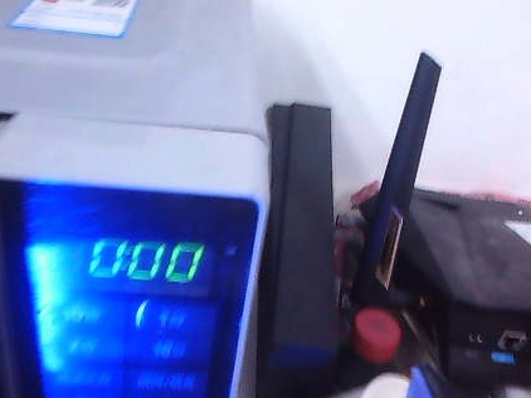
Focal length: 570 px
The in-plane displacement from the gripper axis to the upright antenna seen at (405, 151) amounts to 113 millimetres right and 124 millimetres down.
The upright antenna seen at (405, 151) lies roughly 321 millimetres from the fingertips.
